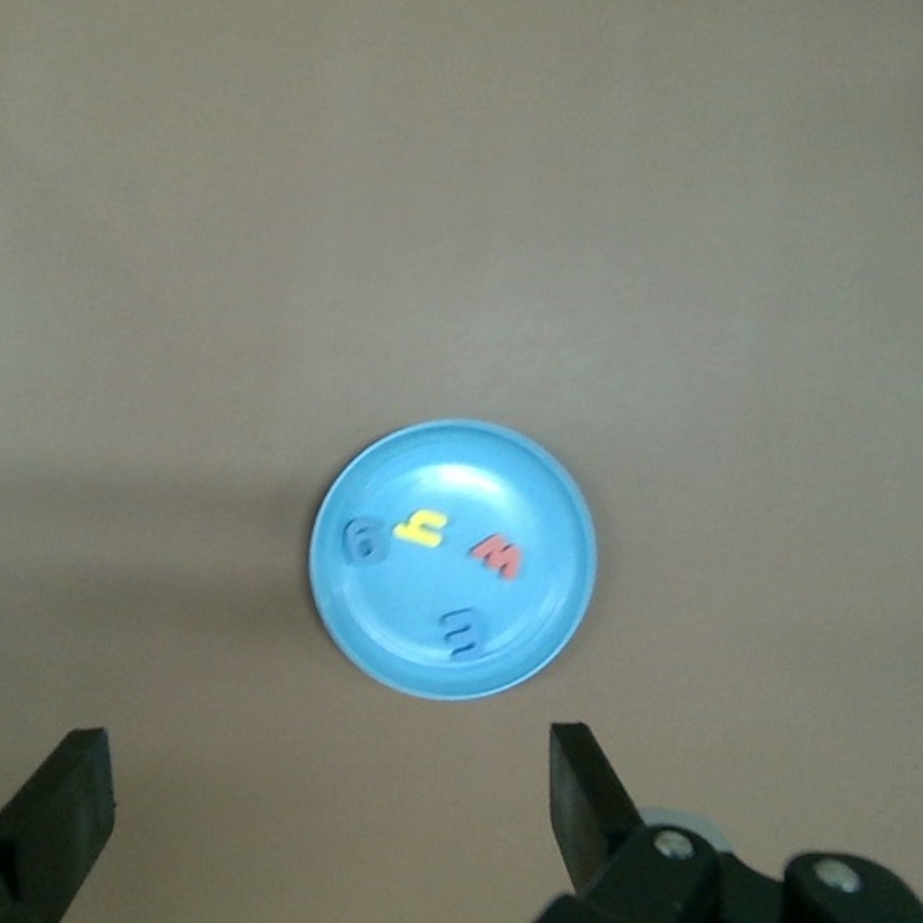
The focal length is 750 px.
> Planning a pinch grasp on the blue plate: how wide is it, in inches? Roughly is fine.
8 inches
